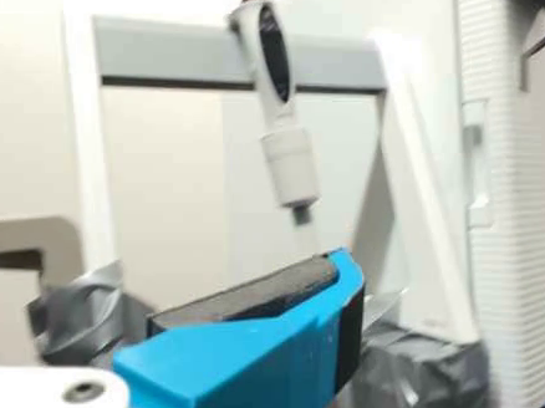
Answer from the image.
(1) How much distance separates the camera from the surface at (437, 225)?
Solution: Around 0.462 m
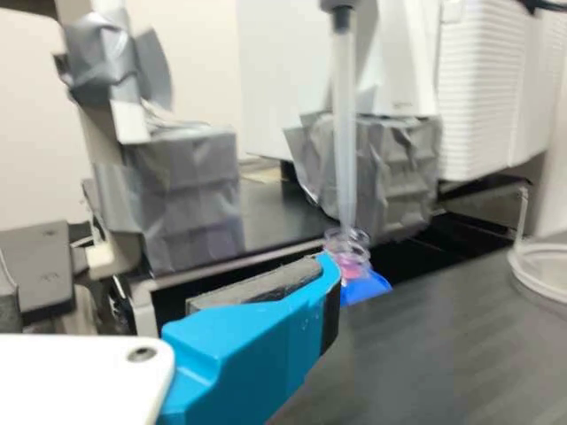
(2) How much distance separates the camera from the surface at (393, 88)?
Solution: Around 0.401 m
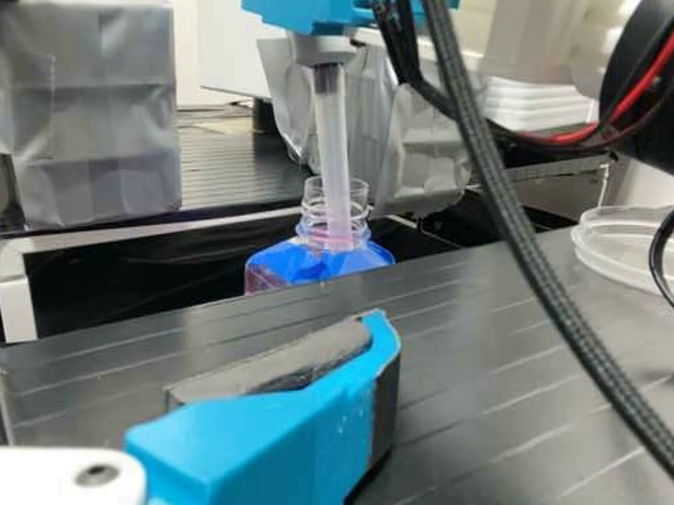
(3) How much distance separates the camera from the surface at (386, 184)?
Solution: Around 0.386 m
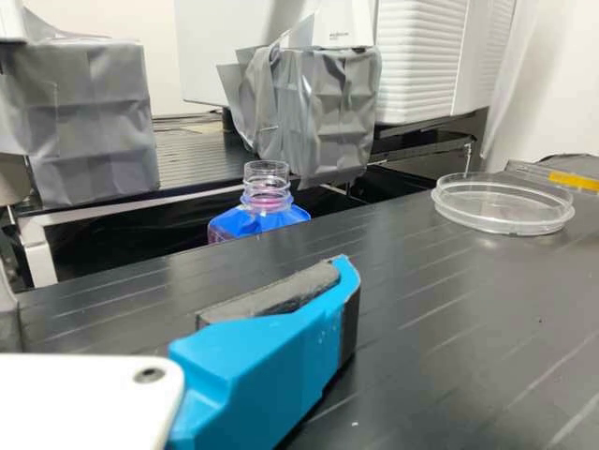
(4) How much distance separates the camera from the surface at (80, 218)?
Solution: Around 0.311 m
